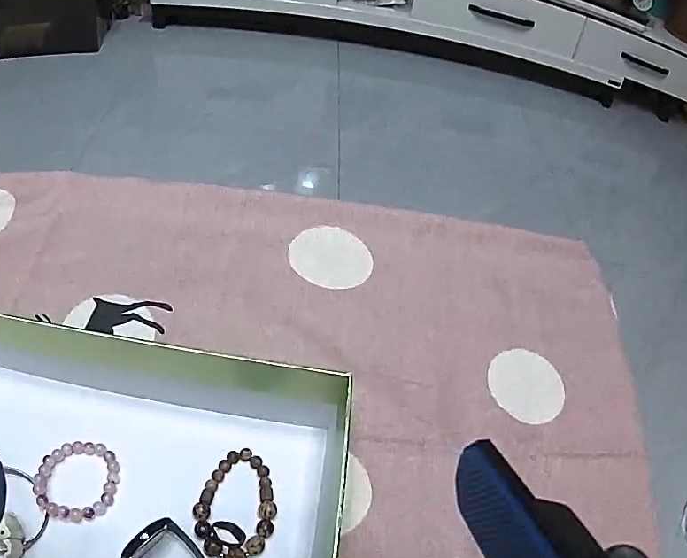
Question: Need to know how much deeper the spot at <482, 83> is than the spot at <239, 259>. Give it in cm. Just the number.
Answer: 127.8

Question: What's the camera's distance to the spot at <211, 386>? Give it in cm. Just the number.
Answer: 32.4

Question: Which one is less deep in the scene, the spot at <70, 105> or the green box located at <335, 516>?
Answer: green box located at <335, 516>

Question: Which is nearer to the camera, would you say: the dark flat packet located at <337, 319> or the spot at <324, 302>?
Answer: not in view

